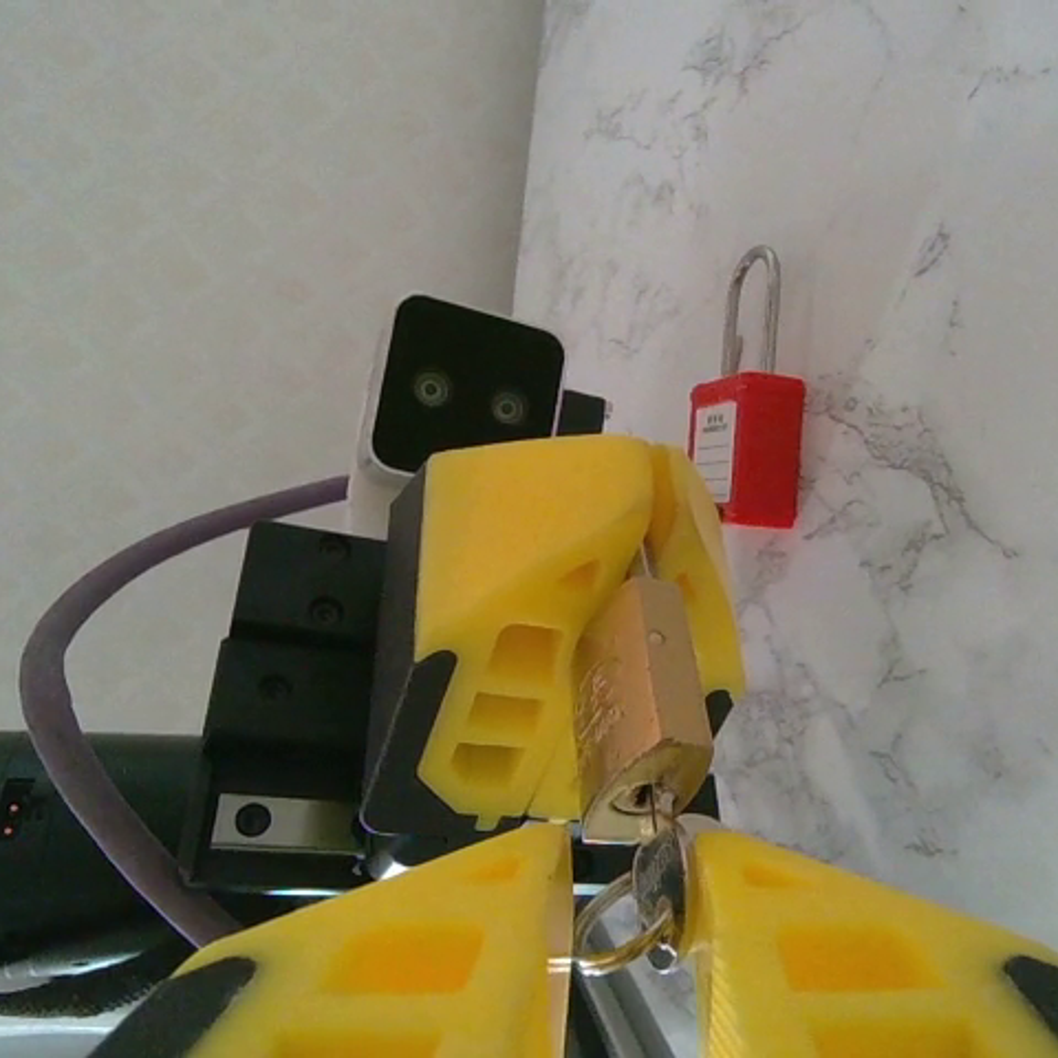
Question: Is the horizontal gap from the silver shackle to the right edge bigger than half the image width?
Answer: no

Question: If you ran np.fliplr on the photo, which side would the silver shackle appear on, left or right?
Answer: left

